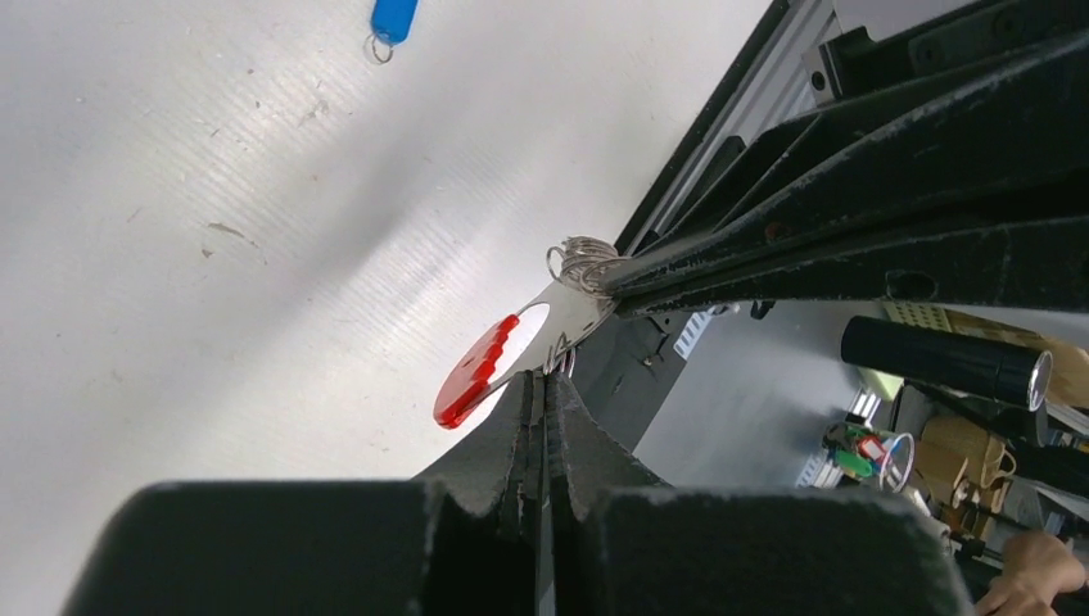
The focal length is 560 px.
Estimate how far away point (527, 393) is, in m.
0.119
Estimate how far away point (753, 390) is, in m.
0.650
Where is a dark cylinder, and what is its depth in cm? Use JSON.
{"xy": [945, 359], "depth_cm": 66.4}
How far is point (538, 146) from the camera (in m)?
0.415
